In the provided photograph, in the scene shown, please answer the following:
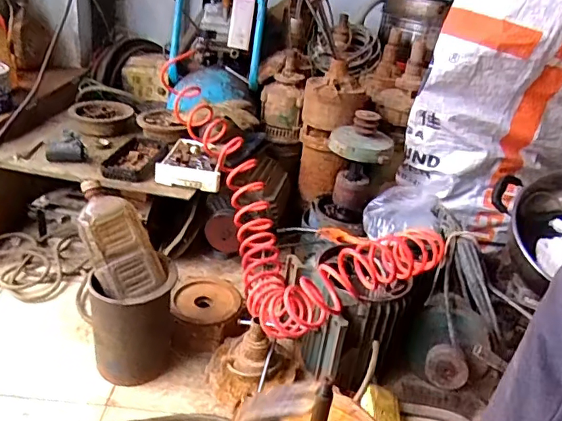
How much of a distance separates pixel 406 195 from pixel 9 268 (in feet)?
2.824

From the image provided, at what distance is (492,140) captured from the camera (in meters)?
1.080

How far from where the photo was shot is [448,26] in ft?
3.354

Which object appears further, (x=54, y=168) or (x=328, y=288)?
(x=54, y=168)

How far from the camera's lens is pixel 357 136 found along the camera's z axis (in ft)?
3.486

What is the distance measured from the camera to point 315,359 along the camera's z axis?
87.8 centimetres

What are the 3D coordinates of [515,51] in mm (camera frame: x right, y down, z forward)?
(461, -313, 958)

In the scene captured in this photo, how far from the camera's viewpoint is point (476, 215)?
1.148 m

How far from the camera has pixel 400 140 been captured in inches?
52.21

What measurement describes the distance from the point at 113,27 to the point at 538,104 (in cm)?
144.1

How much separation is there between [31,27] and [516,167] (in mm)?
1451

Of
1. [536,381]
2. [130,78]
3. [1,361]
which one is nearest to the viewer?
[536,381]

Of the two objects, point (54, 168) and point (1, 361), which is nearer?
point (1, 361)

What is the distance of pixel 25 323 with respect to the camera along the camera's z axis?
0.917 meters

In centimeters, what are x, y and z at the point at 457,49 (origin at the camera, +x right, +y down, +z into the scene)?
(35.2, -32.2, 97.3)

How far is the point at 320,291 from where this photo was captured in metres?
0.790

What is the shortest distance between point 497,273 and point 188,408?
753 millimetres

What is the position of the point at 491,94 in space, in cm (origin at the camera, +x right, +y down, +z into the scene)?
(43.9, -24.3, 101.6)

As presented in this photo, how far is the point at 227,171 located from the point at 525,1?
26.17 inches

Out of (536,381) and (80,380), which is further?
(80,380)

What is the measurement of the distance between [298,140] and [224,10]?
487mm

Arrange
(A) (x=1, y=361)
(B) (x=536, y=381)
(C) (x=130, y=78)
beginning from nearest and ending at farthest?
(B) (x=536, y=381) → (A) (x=1, y=361) → (C) (x=130, y=78)

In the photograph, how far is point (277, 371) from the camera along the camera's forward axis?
0.829 m
